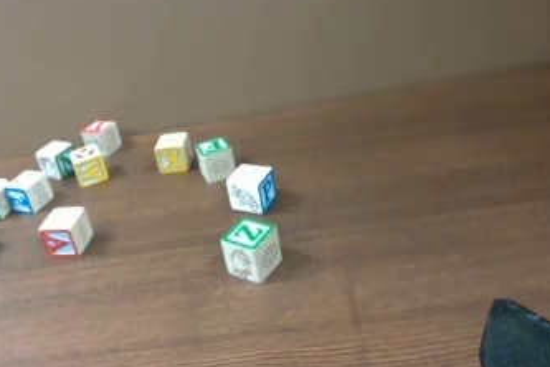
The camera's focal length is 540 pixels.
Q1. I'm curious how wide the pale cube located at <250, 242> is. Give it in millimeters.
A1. 41 mm

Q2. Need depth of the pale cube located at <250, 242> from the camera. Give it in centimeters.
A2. 37.4 cm

